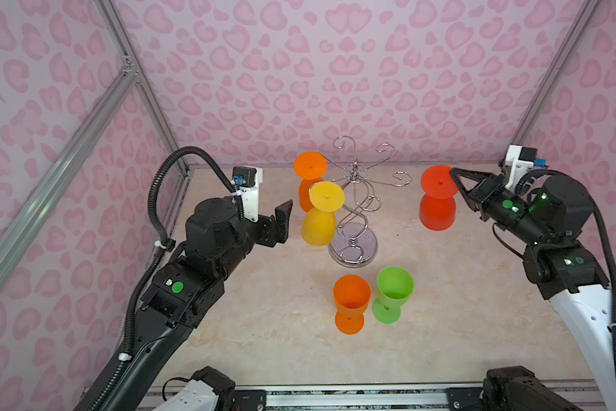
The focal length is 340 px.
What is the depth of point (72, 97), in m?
0.747
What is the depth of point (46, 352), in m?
0.682
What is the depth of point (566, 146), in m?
0.978
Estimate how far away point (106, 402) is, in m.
0.390
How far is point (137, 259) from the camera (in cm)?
100.0
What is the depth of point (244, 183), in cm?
54.2
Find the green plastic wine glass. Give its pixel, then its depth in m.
(395, 284), 0.824 m
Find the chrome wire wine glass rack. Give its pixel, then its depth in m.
(353, 243), 0.995 m
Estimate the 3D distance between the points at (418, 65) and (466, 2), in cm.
18.9
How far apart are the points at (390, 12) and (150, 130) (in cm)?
79.1
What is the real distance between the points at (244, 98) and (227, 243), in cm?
69.2
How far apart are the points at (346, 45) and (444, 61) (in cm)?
28.8
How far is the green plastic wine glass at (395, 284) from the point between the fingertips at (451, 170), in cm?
32.0
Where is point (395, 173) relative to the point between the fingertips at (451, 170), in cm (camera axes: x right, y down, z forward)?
-9.4, 0.1, 7.8
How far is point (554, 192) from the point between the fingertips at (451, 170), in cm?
20.1
